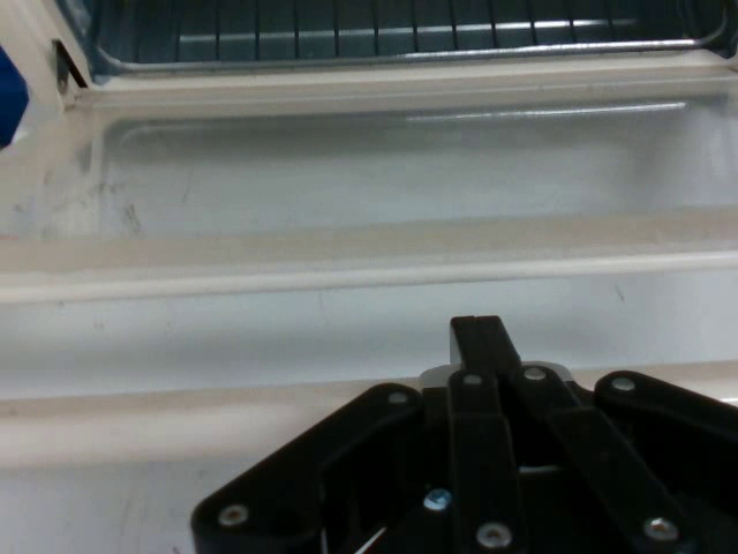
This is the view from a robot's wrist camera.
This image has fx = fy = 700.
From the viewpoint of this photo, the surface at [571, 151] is 429 mm away.
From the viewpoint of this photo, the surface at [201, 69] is 433 mm away.
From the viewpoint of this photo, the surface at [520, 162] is 428 mm away.
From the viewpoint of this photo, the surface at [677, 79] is 434 mm away.
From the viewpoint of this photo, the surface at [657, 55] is 427 mm away.
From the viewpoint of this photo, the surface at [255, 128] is 445 mm away.
